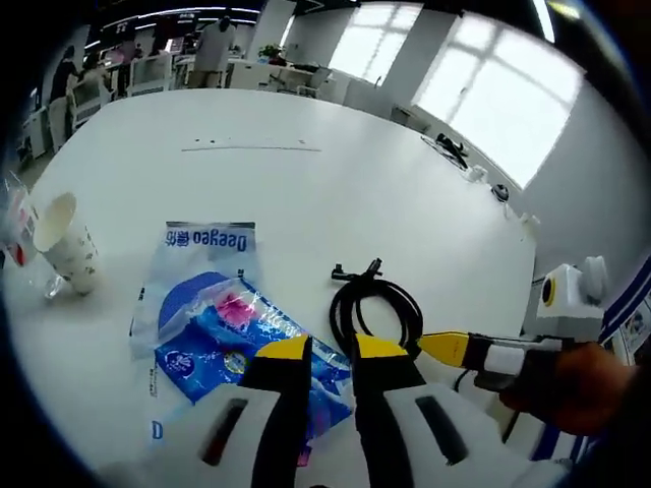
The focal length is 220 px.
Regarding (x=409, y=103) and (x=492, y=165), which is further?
(x=409, y=103)

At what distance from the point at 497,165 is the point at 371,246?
2277 mm

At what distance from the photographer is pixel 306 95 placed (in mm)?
2474

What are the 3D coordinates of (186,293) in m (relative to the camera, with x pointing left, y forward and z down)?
(0.125, 0.151, 0.044)

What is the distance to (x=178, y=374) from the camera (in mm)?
99

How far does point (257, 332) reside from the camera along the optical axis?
0.498 feet

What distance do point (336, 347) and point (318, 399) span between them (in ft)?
0.218

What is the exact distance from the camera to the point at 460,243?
0.414 meters

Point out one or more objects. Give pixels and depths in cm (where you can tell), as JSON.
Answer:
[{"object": "paper cup", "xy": [66, 244]}, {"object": "blue packet", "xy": [234, 336], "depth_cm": 12.6}]

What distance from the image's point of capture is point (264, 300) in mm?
178

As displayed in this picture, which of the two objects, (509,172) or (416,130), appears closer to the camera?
(509,172)

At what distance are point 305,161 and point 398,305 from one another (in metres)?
0.308

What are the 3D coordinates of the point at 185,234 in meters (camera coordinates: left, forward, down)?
(0.146, 0.179, -0.008)

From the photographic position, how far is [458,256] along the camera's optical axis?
14.72 inches

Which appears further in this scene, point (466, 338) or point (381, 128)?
point (381, 128)

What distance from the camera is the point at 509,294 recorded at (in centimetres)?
37.1

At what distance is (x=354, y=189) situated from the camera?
15.06 inches

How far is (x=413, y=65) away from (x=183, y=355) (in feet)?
10.977
